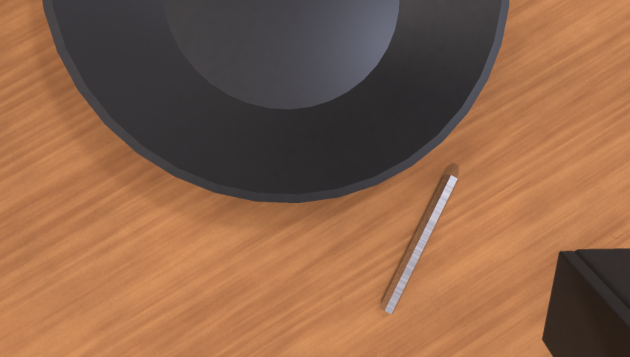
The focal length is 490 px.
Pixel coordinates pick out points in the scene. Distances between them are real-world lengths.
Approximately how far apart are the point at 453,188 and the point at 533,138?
42mm

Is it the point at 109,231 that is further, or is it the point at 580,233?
the point at 580,233

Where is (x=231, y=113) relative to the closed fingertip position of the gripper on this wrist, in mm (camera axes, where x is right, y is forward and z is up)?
(-22, 104, 44)

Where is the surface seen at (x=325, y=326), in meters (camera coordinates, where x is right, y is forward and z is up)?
(0.004, 0.191, -0.058)

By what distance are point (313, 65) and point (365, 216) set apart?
6.2 centimetres

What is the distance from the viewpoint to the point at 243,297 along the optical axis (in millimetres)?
188

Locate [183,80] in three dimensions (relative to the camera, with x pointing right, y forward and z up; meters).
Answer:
(-0.049, 0.181, 0.036)

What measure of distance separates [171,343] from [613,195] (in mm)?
188

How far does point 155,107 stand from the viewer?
0.17 meters

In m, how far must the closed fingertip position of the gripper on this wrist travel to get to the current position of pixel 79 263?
0.13

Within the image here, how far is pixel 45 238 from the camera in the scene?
18.1cm

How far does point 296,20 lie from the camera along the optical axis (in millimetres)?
189

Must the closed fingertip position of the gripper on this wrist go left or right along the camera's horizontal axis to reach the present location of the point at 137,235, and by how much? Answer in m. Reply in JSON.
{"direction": "left", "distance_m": 0.057}

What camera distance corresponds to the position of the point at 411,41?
0.625ft

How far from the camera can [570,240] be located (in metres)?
0.20

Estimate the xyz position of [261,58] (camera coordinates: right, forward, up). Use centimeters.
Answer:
(-2.1, 18.7, 4.6)

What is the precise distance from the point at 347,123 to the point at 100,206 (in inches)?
3.83

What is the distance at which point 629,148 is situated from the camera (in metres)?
0.21

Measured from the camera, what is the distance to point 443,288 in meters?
0.20

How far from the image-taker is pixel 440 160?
0.20m

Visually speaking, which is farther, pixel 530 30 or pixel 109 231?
pixel 530 30

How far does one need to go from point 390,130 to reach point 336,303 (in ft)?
0.23

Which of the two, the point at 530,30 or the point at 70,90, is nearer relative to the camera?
the point at 70,90

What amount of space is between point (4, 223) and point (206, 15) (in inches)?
4.18
